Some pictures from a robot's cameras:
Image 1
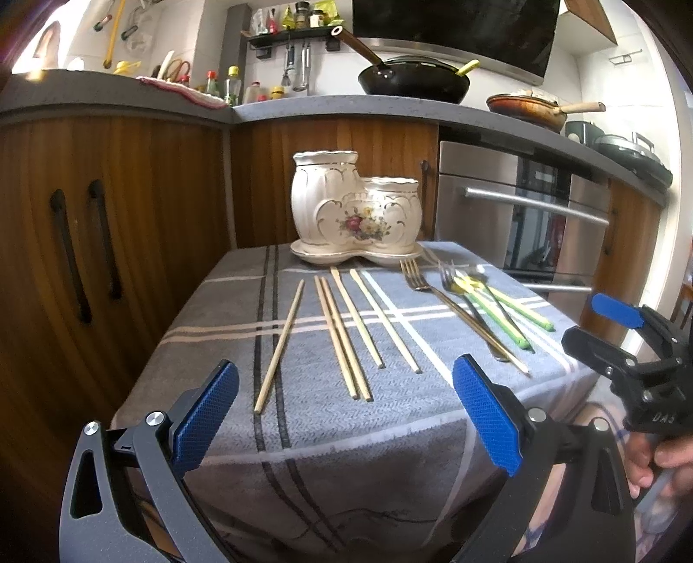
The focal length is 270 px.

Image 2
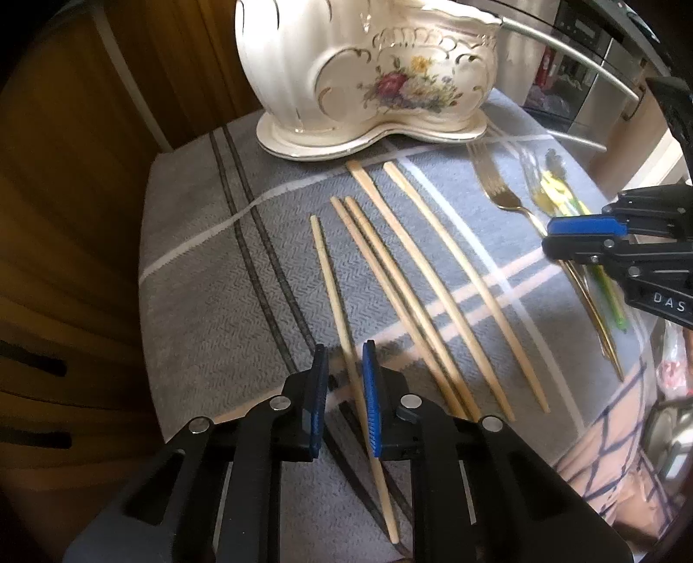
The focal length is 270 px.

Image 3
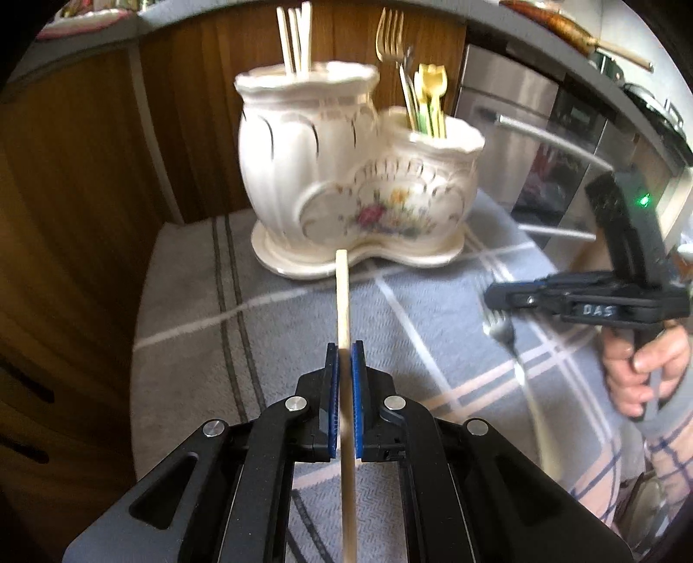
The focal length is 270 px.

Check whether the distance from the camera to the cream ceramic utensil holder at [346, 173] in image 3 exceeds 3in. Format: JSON {"answer": true}
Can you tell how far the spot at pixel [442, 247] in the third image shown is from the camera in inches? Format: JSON {"answer_in": 8.1}
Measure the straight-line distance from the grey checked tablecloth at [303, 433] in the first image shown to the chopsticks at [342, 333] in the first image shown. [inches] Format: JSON {"answer_in": 3.8}
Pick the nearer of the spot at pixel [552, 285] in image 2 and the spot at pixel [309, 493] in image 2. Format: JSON {"answer": "spot at pixel [309, 493] in image 2"}
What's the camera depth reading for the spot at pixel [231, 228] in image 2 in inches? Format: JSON {"answer_in": 6.3}
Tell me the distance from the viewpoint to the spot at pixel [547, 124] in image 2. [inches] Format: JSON {"answer_in": 15.0}
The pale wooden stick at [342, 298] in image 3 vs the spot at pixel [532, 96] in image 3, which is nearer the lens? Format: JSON {"answer": "pale wooden stick at [342, 298] in image 3"}
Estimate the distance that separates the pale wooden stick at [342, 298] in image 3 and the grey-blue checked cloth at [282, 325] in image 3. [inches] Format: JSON {"answer_in": 2.7}
